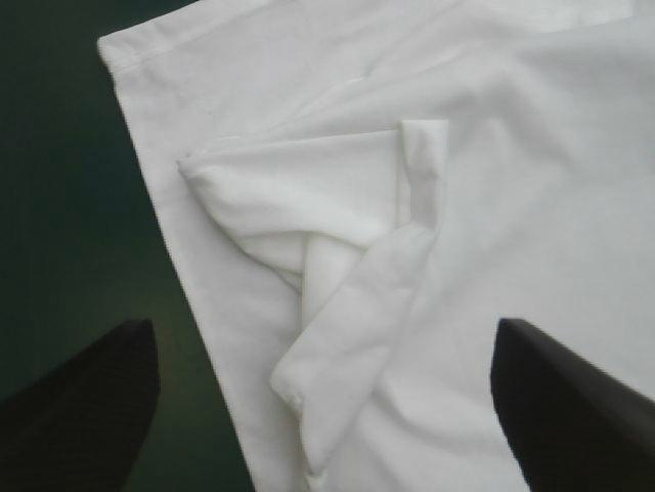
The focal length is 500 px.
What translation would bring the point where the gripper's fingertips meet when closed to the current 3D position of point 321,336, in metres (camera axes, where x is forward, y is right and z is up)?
(0.180, -0.002, -0.037)

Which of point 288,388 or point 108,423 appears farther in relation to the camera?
point 288,388

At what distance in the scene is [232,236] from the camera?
0.290 meters

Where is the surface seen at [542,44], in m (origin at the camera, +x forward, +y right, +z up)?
(0.302, 0.129, 0.104)

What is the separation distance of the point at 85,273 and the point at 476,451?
25.4 cm

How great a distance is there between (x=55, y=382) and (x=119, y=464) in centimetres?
2.5

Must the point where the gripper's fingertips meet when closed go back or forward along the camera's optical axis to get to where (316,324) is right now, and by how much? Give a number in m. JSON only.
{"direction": "forward", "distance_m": 0.180}

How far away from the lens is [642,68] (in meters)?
0.299

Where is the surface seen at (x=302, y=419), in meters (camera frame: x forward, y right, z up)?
(0.286, -0.012, -0.112)

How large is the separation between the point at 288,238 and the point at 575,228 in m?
0.168

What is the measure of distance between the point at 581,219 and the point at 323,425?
19.1cm

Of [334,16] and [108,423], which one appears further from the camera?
[334,16]

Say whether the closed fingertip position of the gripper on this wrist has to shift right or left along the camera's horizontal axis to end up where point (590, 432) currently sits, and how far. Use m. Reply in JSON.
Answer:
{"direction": "right", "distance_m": 0.041}

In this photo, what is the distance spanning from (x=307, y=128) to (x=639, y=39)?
20.1 cm

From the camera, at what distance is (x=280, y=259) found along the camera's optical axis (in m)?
0.297

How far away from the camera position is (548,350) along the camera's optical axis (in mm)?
99

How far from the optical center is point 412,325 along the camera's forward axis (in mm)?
300

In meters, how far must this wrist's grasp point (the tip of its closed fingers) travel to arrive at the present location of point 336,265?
0.182

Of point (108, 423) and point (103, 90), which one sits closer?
point (108, 423)

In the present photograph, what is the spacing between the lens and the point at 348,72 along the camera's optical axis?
1.009 feet

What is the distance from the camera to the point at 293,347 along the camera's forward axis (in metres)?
0.289

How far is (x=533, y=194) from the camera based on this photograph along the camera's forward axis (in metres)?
0.298

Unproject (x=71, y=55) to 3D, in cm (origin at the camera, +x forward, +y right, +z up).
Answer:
(31.4, -15.5, 10.1)

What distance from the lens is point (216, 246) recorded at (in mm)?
303

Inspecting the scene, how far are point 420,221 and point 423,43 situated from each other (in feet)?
0.352
